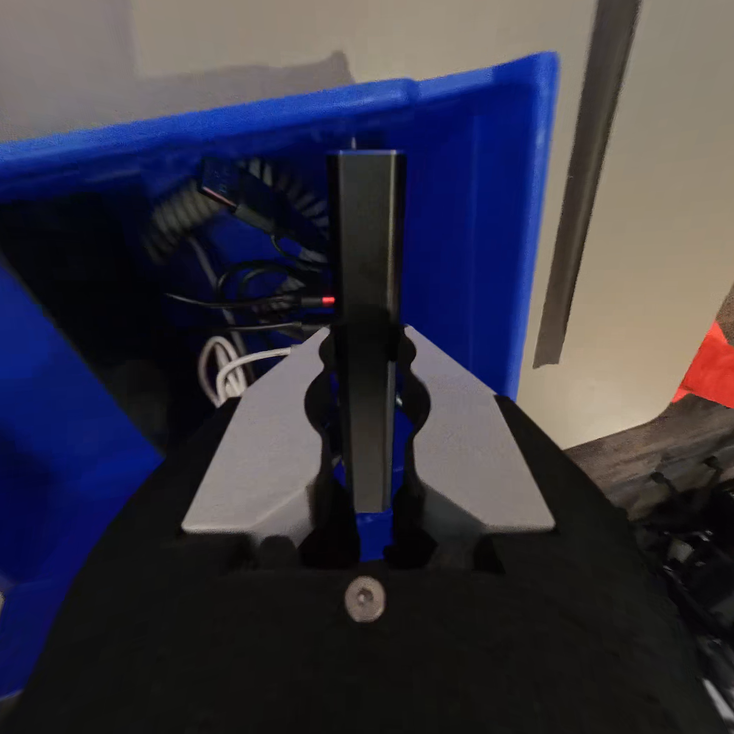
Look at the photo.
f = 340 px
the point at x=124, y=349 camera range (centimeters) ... 13.6
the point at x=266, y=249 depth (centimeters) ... 17.7
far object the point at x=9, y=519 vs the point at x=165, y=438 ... point at x=9, y=519
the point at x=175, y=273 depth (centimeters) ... 17.3
